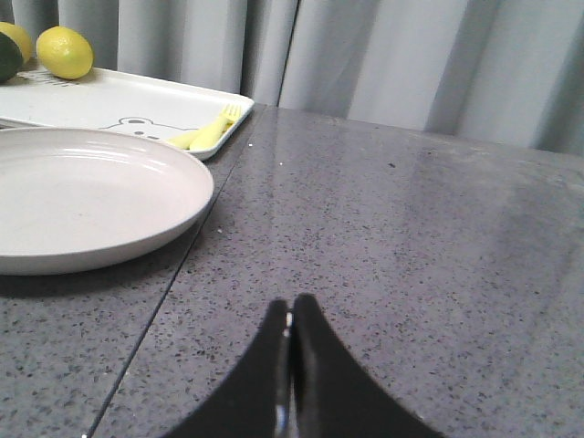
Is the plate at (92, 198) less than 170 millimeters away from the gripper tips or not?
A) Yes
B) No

B)

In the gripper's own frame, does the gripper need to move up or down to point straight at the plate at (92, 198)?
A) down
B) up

A)

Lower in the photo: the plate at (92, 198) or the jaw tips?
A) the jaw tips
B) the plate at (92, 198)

A)

